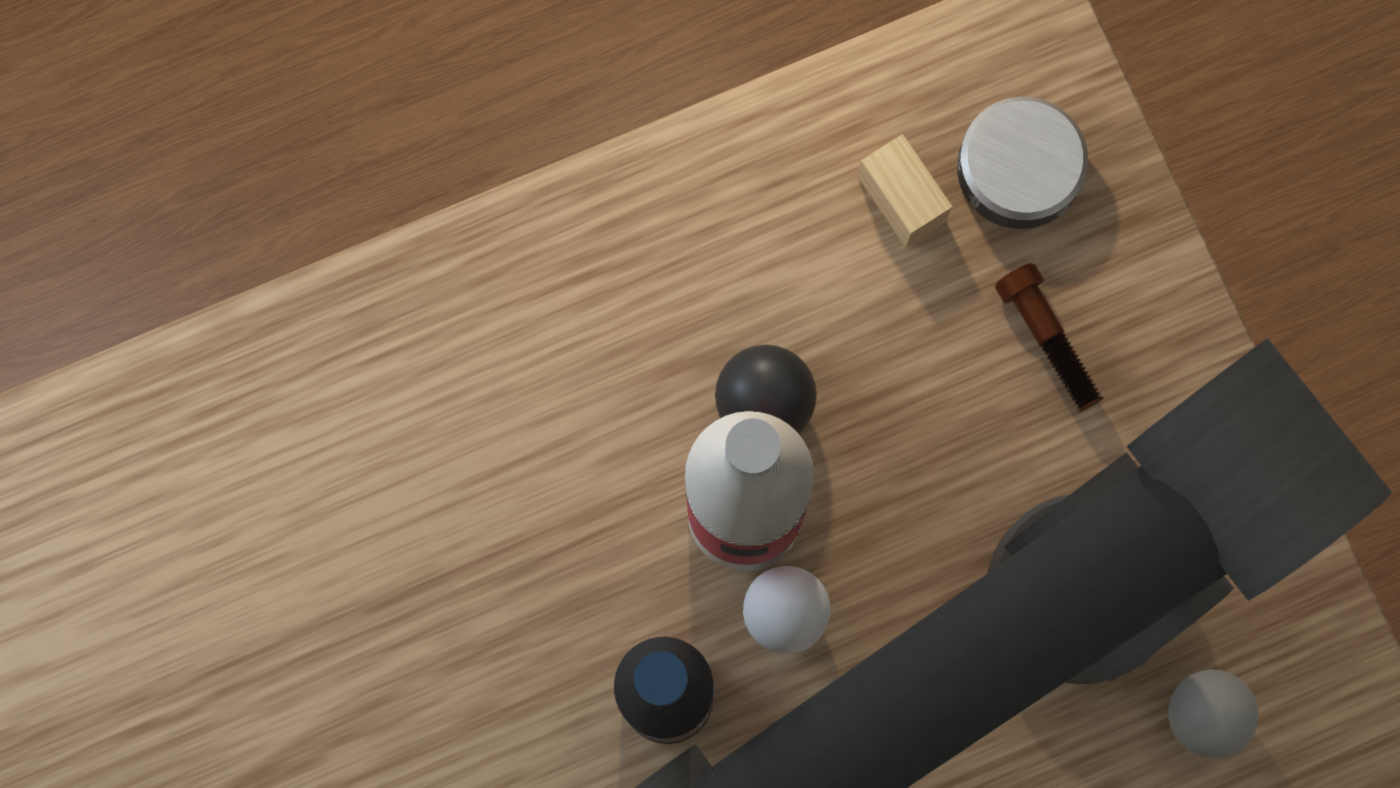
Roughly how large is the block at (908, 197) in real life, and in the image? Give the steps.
Real size: about 6.5 cm
Edges: (877, 150), (931, 230)
Size in pixels = sqrt((931 - 877)^2 + (230 - 150)^2) = 97 px
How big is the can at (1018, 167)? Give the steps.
Real size: about 8.9 cm
Edges: (992, 222), (1051, 103)
Size in pixels = sqrt((1051 - 992)^2 + (222 - 103)^2) = 133 px
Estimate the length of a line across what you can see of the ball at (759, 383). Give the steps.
Real size: about 6.4 cm
Edges: (719, 375), (816, 395)
Size in pixels = sqrt((816 - 719)^2 + (395 - 375)^2) = 99 px
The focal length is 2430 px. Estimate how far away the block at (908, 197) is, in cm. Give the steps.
Depth = focal length * real size / size in pixels = 2430 * 6.5 / 97 = 162.8 cm
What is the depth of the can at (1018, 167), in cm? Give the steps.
Depth = focal length * real size / size in pixels = 2430 * 8.9 / 133 = 162.6 cm
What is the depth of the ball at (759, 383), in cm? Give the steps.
Depth = focal length * real size / size in pixels = 2430 * 6.4 / 99 = 157.1 cm
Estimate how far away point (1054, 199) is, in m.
1.614
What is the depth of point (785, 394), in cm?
156.2
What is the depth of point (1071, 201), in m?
1.621
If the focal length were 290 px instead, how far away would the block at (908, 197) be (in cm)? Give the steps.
Depth = focal length * real size / size in pixels = 290 * 6.5 / 97 = 19.4 cm
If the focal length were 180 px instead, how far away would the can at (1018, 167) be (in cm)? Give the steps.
Depth = focal length * real size / size in pixels = 180 * 8.9 / 133 = 12.0 cm
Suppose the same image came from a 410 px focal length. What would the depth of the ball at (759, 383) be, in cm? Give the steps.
Depth = focal length * real size / size in pixels = 410 * 6.4 / 99 = 26.5 cm
